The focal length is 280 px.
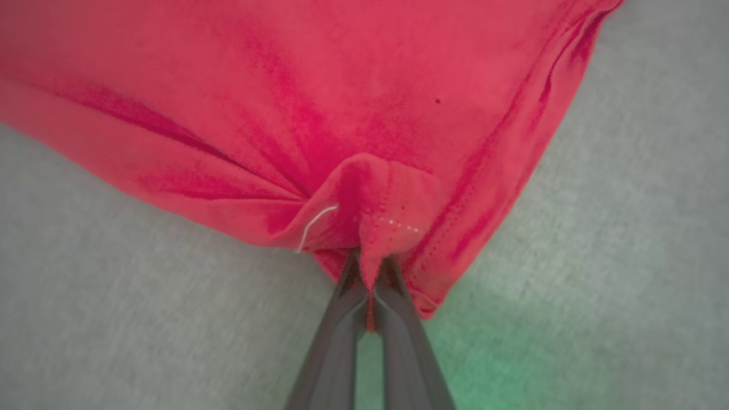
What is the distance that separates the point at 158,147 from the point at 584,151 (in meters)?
0.173

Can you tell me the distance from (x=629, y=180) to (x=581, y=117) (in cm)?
3.3

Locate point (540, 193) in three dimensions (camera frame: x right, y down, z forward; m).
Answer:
(0.070, -0.004, 0.111)

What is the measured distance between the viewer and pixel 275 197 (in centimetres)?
10.2

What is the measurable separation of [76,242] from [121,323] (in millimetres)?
38

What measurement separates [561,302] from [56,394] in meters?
0.192

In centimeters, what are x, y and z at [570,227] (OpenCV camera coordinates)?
(8.2, 1.0, 10.9)

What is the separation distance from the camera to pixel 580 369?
99 millimetres

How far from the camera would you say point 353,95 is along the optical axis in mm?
111

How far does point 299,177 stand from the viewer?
4.12 inches

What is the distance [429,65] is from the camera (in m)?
0.111

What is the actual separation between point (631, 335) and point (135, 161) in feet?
0.658

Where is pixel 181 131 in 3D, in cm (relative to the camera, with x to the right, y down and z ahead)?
(-7.1, -2.8, 10.8)

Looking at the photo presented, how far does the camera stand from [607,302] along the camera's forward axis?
0.104 m

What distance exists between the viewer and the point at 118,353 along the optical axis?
9.8 cm

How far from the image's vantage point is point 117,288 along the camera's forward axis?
102mm

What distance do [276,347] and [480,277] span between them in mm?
76

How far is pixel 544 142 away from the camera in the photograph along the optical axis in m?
0.113
